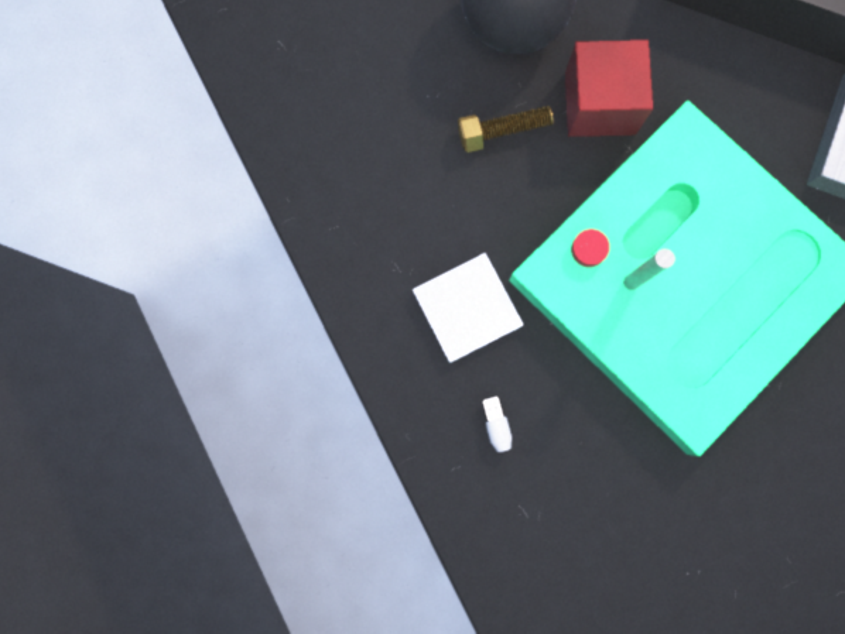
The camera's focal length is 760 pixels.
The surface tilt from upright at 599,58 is 90°.
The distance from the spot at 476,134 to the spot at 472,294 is 9.2 centimetres.
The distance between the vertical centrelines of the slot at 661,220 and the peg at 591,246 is 4.5 centimetres.
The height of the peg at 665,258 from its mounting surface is 6.7 centimetres.
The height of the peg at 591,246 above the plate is 0.9 centimetres.
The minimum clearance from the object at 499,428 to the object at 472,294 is 2.8 centimetres.
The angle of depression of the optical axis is 83°.
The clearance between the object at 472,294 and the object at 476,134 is 6.1 centimetres.
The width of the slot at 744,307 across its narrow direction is 2.7 centimetres.
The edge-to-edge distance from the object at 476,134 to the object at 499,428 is 14.3 centimetres.
